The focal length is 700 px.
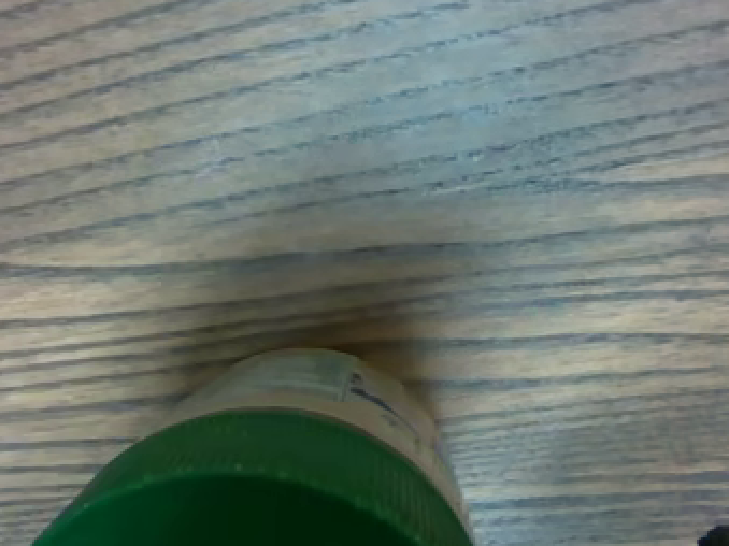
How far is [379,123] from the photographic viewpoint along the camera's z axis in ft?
0.521

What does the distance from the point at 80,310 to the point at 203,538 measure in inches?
4.14

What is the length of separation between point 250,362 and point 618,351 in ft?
0.274

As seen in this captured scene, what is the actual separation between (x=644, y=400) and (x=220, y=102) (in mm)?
119

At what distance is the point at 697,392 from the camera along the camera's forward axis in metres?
0.160

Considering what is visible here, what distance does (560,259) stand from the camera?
0.159 m

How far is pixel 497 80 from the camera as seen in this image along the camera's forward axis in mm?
158

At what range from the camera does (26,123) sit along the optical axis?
0.160 meters

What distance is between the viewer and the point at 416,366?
0.161m

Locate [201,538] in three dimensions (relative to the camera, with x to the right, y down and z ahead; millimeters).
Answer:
(-17, 27, 71)

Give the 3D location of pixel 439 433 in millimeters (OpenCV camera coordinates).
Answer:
(17, 36, 157)

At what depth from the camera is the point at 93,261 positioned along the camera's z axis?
161mm

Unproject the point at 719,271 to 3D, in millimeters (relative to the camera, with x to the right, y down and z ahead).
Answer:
(81, 0, 159)

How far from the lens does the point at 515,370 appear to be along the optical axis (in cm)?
16.1

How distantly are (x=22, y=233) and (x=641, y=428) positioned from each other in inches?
5.93

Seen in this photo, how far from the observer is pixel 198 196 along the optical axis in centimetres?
16.0

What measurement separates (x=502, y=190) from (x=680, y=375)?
0.059 m

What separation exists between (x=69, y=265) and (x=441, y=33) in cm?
10.0
